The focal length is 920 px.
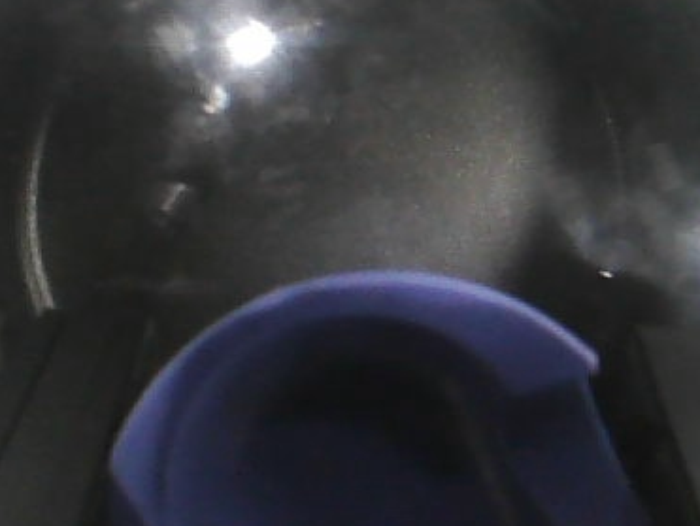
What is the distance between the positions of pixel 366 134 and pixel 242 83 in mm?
32

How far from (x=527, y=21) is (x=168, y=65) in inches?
3.31

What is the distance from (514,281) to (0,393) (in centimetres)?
14.9

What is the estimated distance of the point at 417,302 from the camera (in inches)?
3.73

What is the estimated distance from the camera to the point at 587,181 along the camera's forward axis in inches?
8.73

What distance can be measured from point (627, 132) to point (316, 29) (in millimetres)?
77

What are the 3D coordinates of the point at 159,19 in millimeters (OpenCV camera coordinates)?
(-43, -55, 208)

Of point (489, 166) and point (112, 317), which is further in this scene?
point (489, 166)

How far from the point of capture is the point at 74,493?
0.276ft

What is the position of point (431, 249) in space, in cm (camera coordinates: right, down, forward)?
(2.0, -0.3, 22.6)

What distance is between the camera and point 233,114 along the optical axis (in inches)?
8.52

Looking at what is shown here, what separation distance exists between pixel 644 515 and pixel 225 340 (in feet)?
0.147

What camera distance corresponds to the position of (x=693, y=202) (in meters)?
0.201

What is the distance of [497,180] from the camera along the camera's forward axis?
224mm

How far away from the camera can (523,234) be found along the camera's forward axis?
22.5 centimetres

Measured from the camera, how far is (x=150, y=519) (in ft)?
0.296

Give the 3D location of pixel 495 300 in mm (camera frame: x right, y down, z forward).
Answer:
(15, 4, 95)

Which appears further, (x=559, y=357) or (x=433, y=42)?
(x=433, y=42)

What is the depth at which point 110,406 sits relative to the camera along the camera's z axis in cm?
9.4

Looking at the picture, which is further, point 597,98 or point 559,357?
point 597,98
